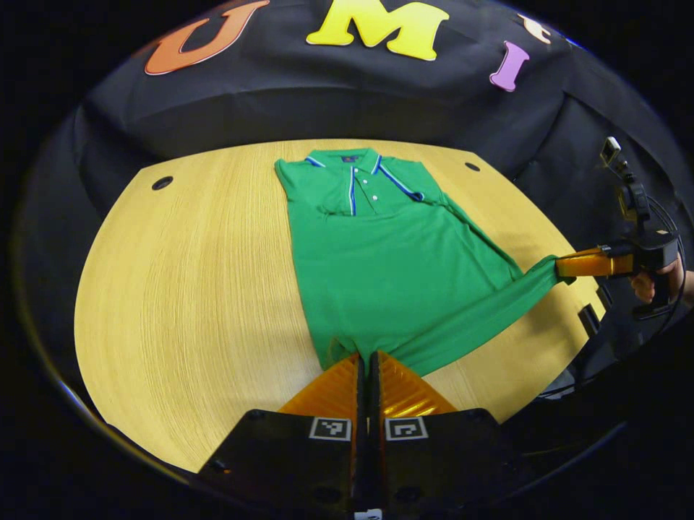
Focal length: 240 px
green polo shirt (x, y)	388,267
camera-nearest of the spot at 252,228 and the wooden table at 185,289	the wooden table at 185,289
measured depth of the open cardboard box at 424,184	not in frame
